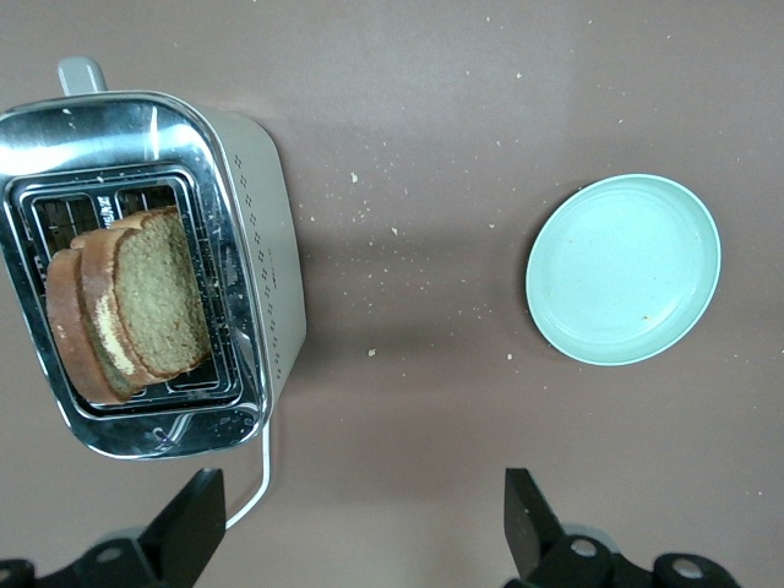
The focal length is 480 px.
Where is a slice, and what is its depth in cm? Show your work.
Pixel: (91, 370)
Endpoints: (51, 261), (111, 403)
Size in the image = √((111 - 51)² + (403 - 261)²) = 154 px
True size ≈ 9.1 cm
Distance from the camera = focal length × true size / size in the image = 480 × 9.1 / 154 = 28.4 cm
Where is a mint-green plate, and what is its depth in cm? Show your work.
Pixel: (625, 262)
Endpoints: (527, 269), (719, 269)
Size in the image = 719 - 527 = 192 px
True size ≈ 20.3 cm
Distance from the camera = focal length × true size / size in the image = 480 × 20.3 / 192 = 50.8 cm
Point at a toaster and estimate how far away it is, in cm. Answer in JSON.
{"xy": [93, 156], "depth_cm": 28.0}
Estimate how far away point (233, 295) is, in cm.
31.0
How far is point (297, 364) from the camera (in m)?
0.520
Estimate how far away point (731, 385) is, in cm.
54.4
